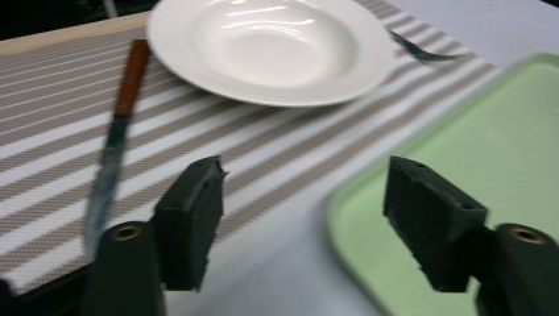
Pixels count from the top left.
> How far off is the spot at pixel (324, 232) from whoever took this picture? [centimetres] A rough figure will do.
About 18 centimetres.
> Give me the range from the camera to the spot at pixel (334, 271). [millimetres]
About 164 millimetres.
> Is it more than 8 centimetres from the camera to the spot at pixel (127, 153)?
Yep.
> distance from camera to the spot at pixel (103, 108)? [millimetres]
About 218 millimetres.
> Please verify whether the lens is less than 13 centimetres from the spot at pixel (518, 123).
Nope.
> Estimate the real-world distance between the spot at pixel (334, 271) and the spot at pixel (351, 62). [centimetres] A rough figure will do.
About 18 centimetres.
